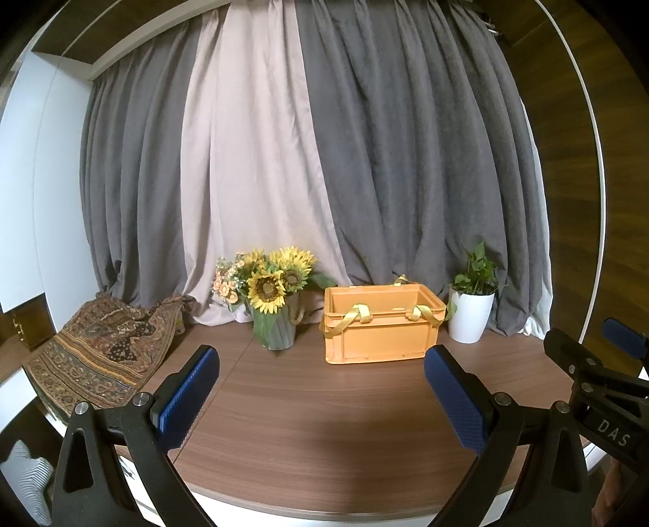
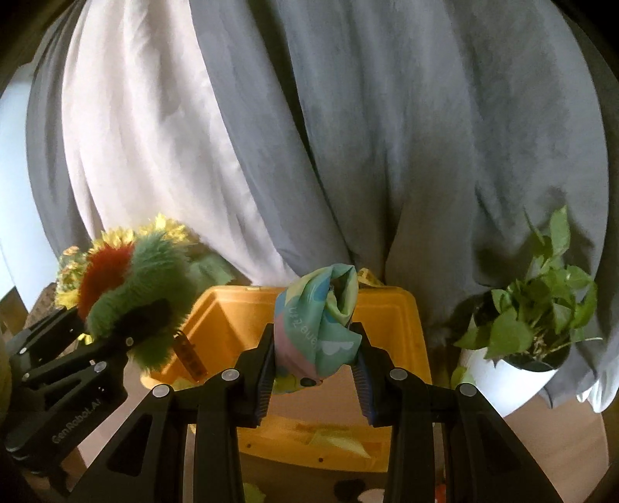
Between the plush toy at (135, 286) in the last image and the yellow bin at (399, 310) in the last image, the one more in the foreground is the plush toy.
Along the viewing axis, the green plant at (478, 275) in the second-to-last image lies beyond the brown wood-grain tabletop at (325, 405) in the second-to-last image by 12.2 cm.
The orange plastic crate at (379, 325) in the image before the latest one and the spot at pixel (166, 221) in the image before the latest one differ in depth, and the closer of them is the orange plastic crate at (379, 325) in the image before the latest one.
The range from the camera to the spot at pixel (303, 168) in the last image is 25.7 cm.
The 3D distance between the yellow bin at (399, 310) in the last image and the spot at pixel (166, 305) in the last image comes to 25.2 cm.
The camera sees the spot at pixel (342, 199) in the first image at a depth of 70.8 cm.
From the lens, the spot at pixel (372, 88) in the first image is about 55.3 cm away.
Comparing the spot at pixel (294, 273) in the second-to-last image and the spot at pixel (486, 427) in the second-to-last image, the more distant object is the spot at pixel (294, 273) in the second-to-last image.
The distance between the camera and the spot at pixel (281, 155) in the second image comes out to 24.9 cm.
